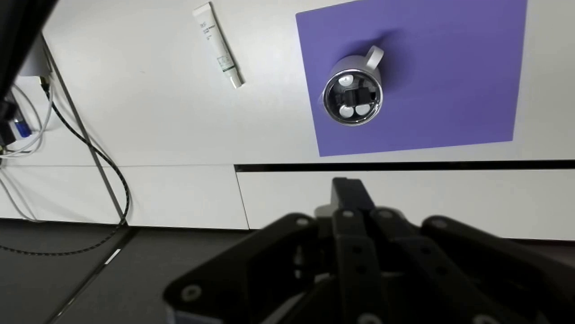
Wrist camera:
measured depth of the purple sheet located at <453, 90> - 537 millimetres
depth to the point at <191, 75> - 617 millimetres
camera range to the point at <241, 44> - 570 millimetres
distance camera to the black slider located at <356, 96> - 479 millimetres
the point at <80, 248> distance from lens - 849 millimetres
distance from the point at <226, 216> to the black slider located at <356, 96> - 444 millimetres
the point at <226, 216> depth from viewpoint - 775 millimetres
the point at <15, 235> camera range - 931 millimetres
